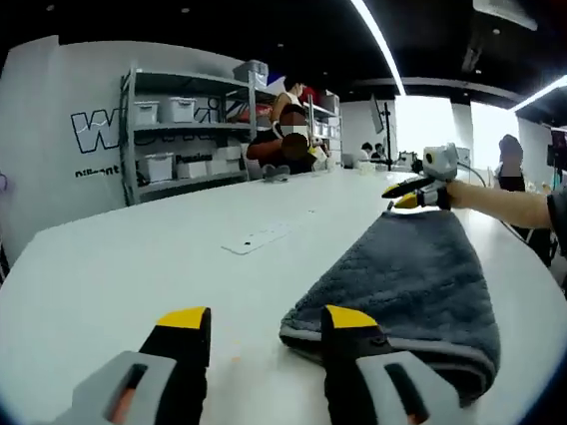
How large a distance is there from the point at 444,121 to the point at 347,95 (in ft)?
10.87

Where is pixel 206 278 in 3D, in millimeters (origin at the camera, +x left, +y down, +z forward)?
(97, 83, 243)

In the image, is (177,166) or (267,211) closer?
(267,211)

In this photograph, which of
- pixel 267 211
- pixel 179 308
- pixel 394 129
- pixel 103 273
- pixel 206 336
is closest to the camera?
pixel 206 336

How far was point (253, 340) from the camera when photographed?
153mm

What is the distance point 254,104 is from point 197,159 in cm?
112.1

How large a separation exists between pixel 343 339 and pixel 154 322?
180mm

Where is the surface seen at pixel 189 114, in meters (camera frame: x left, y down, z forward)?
(0.958, -1.013, 1.837)

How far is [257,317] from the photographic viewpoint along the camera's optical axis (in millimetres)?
181

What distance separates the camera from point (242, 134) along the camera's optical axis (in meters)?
3.31

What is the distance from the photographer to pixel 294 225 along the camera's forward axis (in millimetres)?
425

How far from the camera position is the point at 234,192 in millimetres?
847

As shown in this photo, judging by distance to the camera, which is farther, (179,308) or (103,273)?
(103,273)

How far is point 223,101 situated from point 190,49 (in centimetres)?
108.9

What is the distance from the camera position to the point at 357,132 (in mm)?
6122

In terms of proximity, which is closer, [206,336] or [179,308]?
[206,336]

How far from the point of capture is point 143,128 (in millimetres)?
1502

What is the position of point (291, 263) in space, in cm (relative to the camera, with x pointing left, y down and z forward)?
(-1.2, 7.0, 28.0)

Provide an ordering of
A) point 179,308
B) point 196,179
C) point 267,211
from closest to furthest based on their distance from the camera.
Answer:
1. point 179,308
2. point 267,211
3. point 196,179

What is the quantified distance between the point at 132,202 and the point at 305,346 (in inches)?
99.18

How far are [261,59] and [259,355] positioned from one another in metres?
4.44

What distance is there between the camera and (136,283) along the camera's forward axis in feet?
0.70

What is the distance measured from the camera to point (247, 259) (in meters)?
0.29
